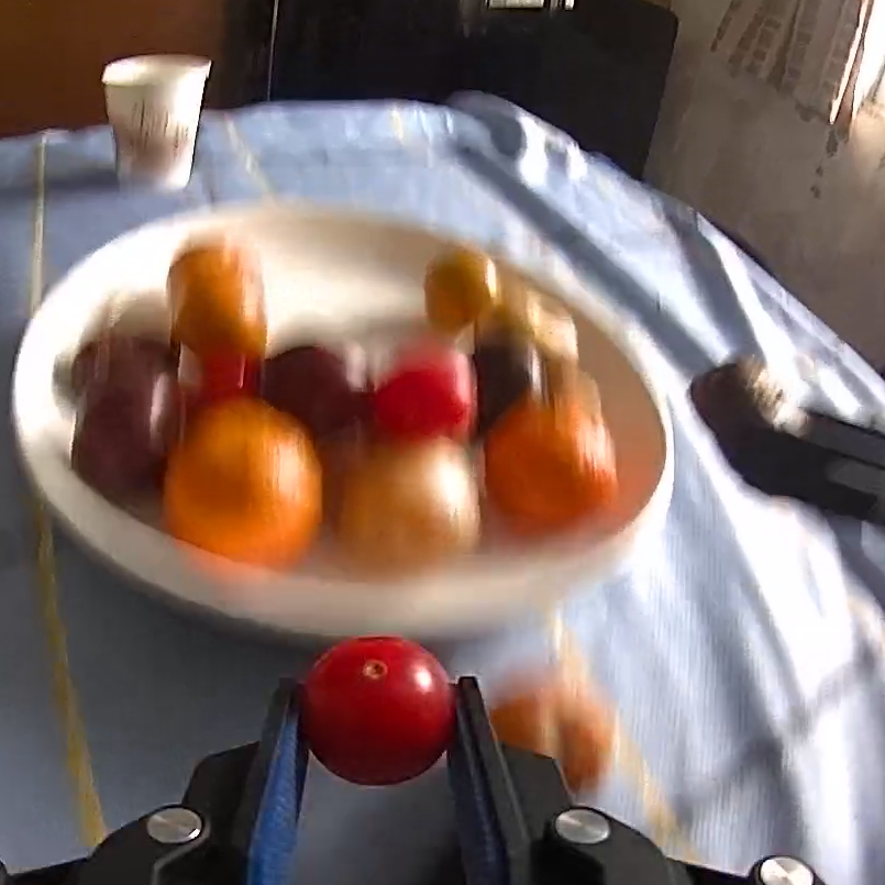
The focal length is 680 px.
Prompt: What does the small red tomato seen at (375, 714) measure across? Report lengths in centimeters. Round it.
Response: Width-wise, the small red tomato seen at (375, 714) comes in at 3 cm.

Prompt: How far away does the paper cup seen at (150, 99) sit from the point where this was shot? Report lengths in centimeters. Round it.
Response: The distance from the camera to the paper cup seen at (150, 99) is 35 cm.

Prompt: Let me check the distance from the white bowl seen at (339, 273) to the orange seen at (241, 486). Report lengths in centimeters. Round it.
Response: In the real scene, the white bowl seen at (339, 273) and the orange seen at (241, 486) are separated by 19 cm, point to point.

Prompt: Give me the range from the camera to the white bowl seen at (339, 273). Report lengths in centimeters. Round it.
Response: From the lens, the white bowl seen at (339, 273) is about 33 cm away.

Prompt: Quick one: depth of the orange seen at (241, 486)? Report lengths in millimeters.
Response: From where the picture was taken, the orange seen at (241, 486) is about 181 mm away.

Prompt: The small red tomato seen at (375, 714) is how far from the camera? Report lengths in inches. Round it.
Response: The distance between the lens and the small red tomato seen at (375, 714) is 4 in.

